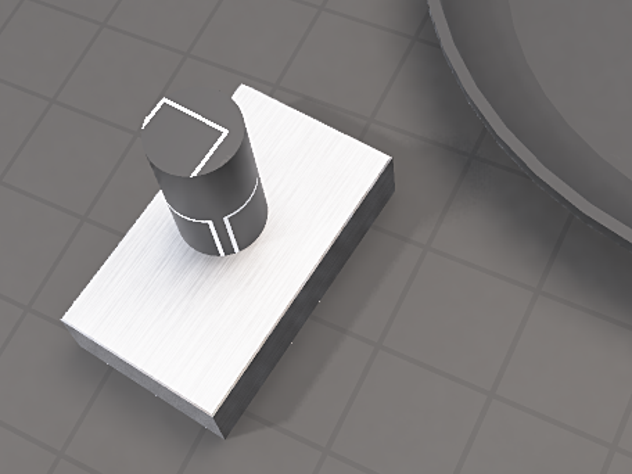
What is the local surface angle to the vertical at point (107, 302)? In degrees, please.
90
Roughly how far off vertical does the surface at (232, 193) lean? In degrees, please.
0
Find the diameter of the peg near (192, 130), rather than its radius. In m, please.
0.02
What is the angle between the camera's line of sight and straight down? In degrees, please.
27
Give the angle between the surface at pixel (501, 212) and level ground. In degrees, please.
0
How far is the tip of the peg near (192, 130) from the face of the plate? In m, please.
0.04
